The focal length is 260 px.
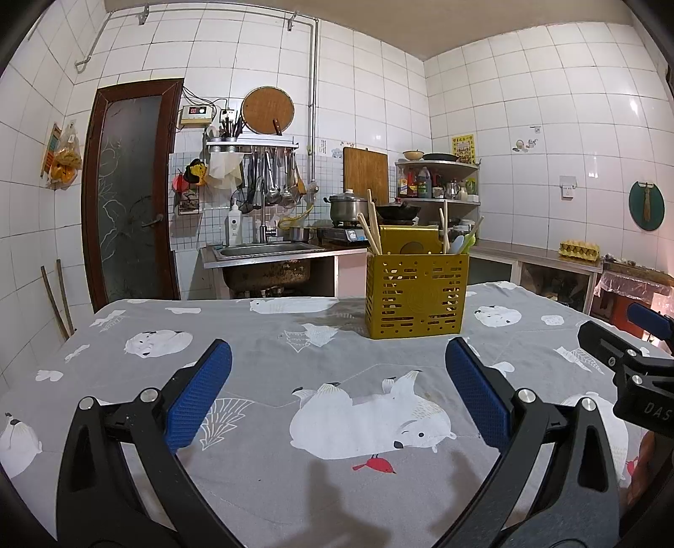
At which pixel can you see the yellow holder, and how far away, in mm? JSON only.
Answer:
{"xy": [416, 295], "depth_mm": 365}

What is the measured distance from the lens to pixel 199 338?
0.348m

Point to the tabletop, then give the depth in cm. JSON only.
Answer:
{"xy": [261, 358], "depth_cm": 31.2}

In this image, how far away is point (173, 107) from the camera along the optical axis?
1135mm

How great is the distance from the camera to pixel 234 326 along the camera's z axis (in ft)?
1.307

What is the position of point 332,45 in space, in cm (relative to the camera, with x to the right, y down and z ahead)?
(-3.2, -183.5, 156.3)

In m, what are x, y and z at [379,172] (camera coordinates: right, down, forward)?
(0.340, -0.770, 1.972)

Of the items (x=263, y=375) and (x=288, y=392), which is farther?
(x=263, y=375)

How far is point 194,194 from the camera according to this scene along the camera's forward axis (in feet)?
3.904

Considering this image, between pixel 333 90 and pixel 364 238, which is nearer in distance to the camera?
pixel 364 238

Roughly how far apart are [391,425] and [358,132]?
6.679 feet

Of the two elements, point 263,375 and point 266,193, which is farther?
point 266,193

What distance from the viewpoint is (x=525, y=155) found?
4.874ft

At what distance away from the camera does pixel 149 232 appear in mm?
1247

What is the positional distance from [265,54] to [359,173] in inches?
46.72

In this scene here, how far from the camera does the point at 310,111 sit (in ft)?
5.256

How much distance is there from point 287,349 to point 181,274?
4.475ft

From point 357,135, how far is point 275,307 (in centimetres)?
176.3

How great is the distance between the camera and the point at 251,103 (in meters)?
1.369
